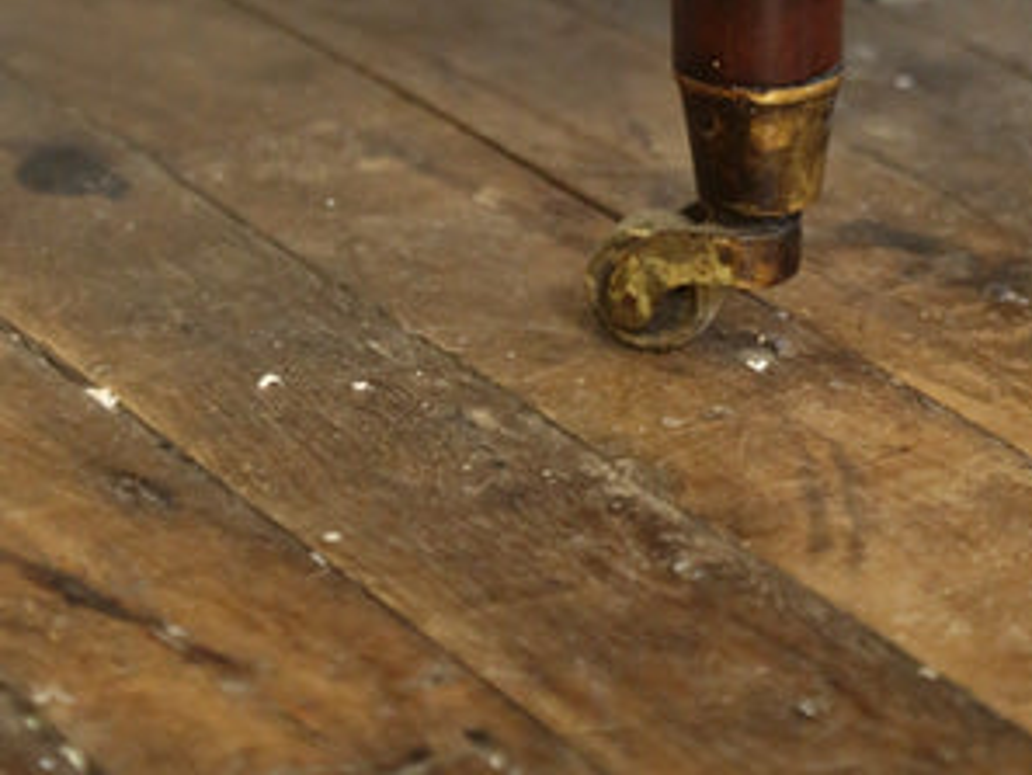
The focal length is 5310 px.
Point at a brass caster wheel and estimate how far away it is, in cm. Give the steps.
Location: (682, 272)
Edges: (588, 300), (800, 234)
Size in pixels = sqrt((800 - 588)**2 + (300 - 234)**2) = 222 px
Real size ~ 4.8 cm
Depth = focal length * real size / size in pixels = 5310 * 4.8 / 222 = 114.8 cm
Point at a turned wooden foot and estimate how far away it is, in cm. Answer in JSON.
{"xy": [745, 53], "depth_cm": 113.6}
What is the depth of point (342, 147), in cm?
128.9
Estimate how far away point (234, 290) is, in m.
1.200
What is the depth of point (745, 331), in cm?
118.3
